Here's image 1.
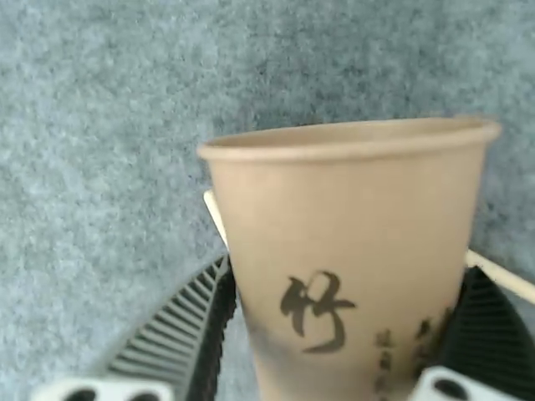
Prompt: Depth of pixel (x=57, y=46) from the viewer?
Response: The camera sees pixel (x=57, y=46) at a depth of 13.6 cm.

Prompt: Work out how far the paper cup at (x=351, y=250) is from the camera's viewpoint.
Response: Seen from the camera, the paper cup at (x=351, y=250) lies at a depth of 7.4 cm.

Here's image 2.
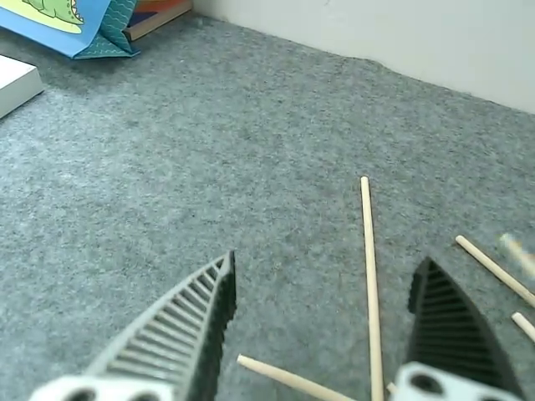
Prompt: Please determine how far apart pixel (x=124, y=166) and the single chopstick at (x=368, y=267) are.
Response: Measured in 3D, the distance from pixel (x=124, y=166) to the single chopstick at (x=368, y=267) is 18.5 cm.

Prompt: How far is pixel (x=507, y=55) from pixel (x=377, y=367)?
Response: Taking depth into account, pixel (x=507, y=55) and pixel (x=377, y=367) are 33.9 cm apart.

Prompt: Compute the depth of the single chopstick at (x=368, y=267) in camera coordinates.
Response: Looking through the camera, the single chopstick at (x=368, y=267) is about 23.6 cm away.

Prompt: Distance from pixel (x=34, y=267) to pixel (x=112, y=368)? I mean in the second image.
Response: The direct distance between pixel (x=112, y=368) and pixel (x=34, y=267) works out to 17.0 cm.

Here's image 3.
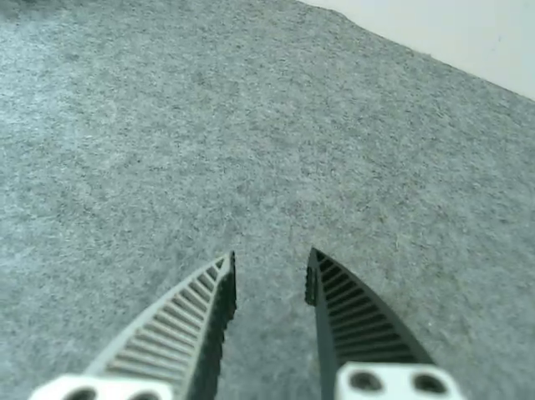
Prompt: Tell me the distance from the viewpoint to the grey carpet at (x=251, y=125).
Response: In this image, the depth of the grey carpet at (x=251, y=125) is roughly 27.7 cm.

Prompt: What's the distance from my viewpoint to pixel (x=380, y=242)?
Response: Along the camera's viewing axis, pixel (x=380, y=242) is 24.0 cm out.

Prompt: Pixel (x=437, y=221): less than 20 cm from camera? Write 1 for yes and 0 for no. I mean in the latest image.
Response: 0

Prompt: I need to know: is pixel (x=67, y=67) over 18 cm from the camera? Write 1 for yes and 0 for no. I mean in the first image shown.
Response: 0

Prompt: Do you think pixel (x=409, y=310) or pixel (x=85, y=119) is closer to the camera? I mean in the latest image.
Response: Between pixel (x=409, y=310) and pixel (x=85, y=119), the one that comes first in depth is pixel (x=409, y=310).

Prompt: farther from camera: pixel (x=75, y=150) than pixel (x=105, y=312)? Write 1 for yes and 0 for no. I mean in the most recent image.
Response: 1

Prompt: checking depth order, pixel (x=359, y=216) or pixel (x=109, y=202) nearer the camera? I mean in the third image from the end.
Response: Checking pixel (x=359, y=216) against pixel (x=109, y=202), the one with less depth is pixel (x=359, y=216).

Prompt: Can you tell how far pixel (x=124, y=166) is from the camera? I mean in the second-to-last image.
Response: From the look of it, pixel (x=124, y=166) is 27.8 cm from the camera.

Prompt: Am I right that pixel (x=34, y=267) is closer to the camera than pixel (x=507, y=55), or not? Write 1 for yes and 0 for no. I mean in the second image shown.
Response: 1

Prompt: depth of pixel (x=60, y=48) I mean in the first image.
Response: The distance from the camera to pixel (x=60, y=48) is 13.6 cm.

